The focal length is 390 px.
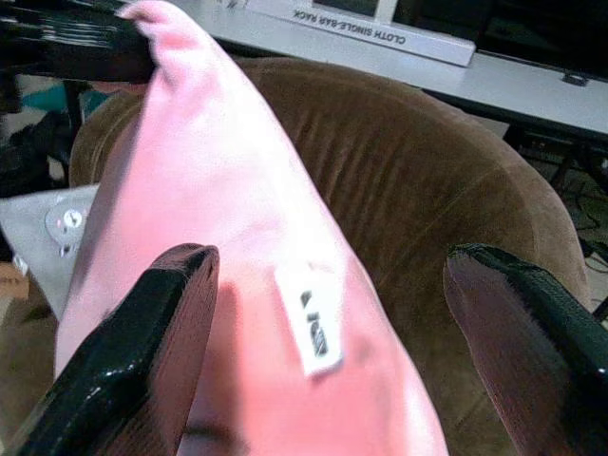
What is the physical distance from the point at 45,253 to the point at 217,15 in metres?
0.848

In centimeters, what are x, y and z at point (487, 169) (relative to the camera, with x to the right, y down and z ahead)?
(28.2, -8.3, 58.3)

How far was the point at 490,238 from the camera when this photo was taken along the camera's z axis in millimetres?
514

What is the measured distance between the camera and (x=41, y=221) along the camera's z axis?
49.9 cm

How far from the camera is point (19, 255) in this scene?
1.553ft

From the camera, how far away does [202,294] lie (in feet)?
0.286

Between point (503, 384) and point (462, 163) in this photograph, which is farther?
point (462, 163)

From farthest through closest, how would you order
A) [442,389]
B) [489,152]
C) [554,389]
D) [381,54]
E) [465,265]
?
[381,54] > [489,152] > [442,389] > [465,265] > [554,389]

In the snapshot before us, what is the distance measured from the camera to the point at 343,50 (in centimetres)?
98.9

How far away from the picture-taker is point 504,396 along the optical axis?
7.9cm

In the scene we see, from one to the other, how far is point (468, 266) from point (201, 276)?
0.062 m

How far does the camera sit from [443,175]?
2.010 feet

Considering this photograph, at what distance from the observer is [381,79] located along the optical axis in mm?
748

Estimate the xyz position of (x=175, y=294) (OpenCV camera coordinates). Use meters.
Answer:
(-0.023, 0.013, 0.072)

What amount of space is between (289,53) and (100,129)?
1.413 ft

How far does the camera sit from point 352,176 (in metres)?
0.690

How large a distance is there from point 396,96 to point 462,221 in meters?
0.277

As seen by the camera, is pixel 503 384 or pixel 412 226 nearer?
pixel 503 384

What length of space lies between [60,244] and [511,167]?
0.635 meters

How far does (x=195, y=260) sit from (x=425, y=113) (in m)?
0.664

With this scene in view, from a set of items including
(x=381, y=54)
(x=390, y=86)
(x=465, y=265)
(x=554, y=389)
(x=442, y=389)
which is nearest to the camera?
(x=554, y=389)

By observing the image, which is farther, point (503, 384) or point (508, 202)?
point (508, 202)

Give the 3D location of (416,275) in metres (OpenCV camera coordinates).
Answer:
(0.175, 0.079, 0.588)
